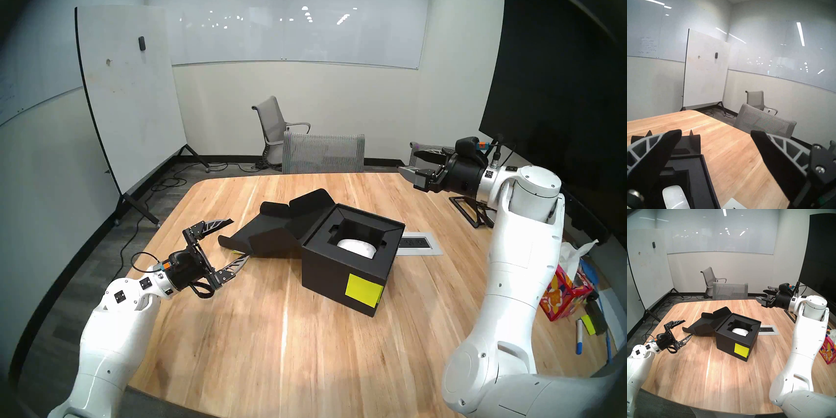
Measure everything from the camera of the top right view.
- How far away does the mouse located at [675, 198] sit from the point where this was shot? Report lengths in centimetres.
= 22.7
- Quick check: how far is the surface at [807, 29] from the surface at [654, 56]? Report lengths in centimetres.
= 285.0
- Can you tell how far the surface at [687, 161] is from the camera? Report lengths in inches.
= 11.7
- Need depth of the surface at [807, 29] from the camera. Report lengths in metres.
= 1.784
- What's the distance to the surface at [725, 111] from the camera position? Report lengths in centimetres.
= 303.3
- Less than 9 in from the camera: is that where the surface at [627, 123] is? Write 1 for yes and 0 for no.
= 0
